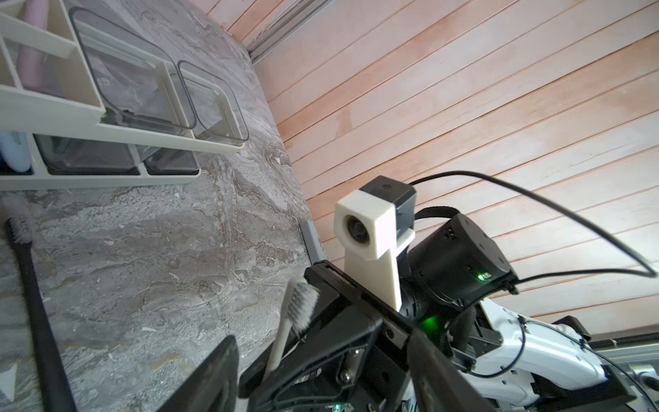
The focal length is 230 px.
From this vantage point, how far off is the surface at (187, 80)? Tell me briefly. Measured from the camera, the surface at (187, 80) is 231 mm away.
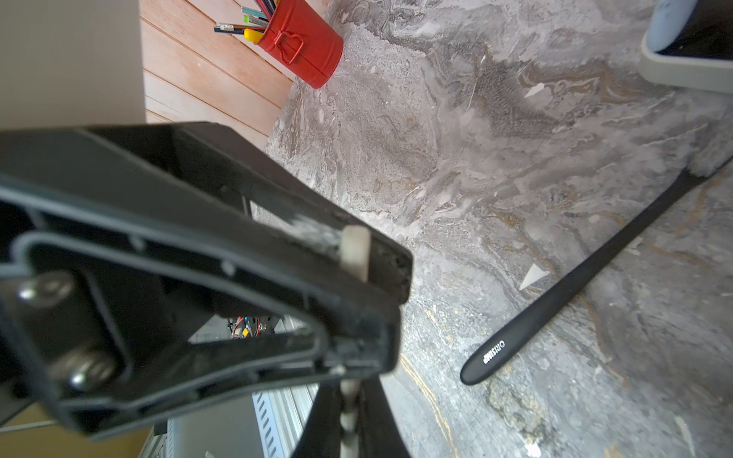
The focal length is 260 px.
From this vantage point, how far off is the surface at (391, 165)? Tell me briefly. Measured from the camera, the surface at (391, 165) is 290 mm away.
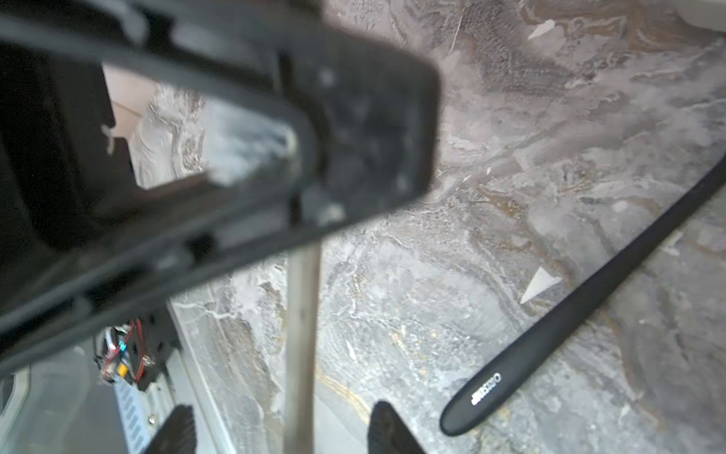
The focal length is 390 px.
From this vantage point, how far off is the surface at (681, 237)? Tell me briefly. Measured from the camera, the surface at (681, 237) is 188 mm away.
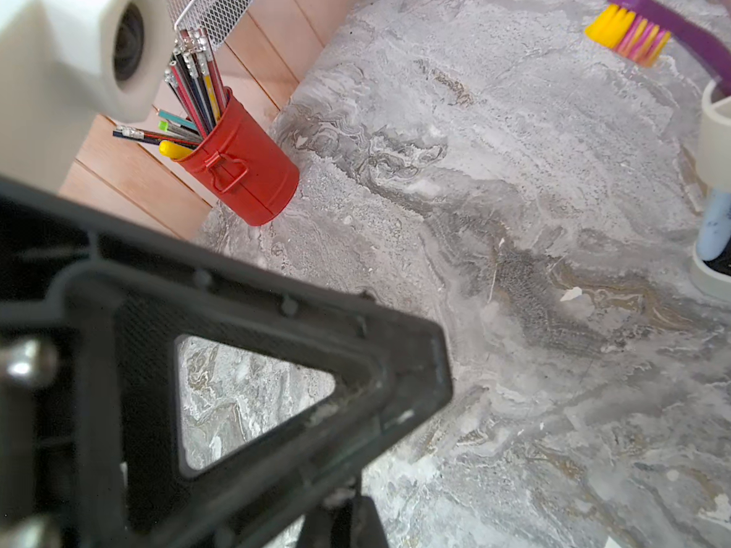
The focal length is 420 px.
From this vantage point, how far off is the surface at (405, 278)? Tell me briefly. Measured from the camera, the surface at (405, 278) is 347 mm away.
